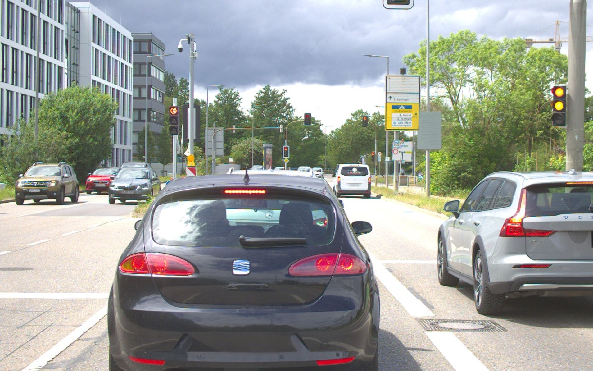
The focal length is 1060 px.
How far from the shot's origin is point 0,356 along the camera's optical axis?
28.1ft

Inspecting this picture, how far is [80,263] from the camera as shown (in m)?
16.5

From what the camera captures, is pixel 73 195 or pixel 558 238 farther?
pixel 73 195

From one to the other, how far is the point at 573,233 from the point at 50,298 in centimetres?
590

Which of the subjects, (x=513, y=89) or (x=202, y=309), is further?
(x=513, y=89)

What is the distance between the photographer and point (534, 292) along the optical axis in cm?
1006

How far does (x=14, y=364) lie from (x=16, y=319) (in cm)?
251

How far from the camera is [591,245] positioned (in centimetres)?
1006

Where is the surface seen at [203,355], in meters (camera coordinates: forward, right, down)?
(5.90, -0.51, 0.94)

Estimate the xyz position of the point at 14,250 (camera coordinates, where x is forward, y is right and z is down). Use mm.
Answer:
(18821, -4991, 1150)

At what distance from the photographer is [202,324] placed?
6224 millimetres

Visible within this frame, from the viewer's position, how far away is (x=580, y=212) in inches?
470

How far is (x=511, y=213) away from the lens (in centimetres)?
1068

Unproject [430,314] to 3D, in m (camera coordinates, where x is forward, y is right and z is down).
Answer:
(11.08, 1.39, 1.33)

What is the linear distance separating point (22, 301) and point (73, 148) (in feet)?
140

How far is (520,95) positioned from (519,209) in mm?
70124

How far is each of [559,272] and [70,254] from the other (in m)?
10.3

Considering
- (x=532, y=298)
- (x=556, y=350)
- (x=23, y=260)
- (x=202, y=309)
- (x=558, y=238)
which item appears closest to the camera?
(x=202, y=309)

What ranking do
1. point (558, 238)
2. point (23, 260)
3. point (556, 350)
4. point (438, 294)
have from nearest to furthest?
point (556, 350) < point (558, 238) < point (438, 294) < point (23, 260)

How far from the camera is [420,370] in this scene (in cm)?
818

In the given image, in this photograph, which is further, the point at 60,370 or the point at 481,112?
the point at 481,112

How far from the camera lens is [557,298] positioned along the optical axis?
33.7 ft

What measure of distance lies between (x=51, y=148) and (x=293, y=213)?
4724 centimetres
